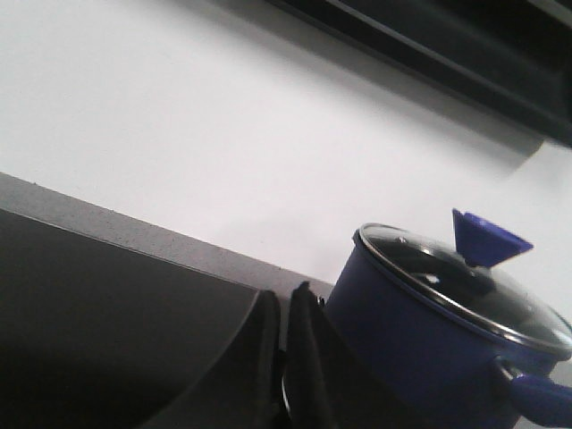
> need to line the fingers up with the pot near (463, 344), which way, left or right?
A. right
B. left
A
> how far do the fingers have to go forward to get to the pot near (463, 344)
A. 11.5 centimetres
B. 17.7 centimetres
A
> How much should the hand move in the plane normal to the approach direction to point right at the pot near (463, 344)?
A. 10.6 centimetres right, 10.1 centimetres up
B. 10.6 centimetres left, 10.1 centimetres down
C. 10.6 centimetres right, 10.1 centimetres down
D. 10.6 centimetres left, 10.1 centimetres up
C
